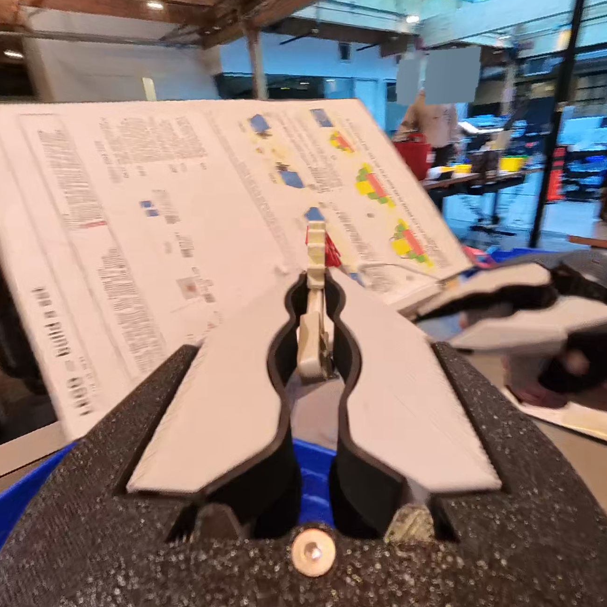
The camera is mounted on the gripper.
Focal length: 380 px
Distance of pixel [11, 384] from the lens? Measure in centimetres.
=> 210.6
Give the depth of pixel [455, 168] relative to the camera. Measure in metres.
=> 3.089
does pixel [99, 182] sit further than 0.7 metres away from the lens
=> No.
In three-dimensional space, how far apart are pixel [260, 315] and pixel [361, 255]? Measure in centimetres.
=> 30.6
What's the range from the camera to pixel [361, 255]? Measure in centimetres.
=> 39.9
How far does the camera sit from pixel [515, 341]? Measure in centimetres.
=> 20.8
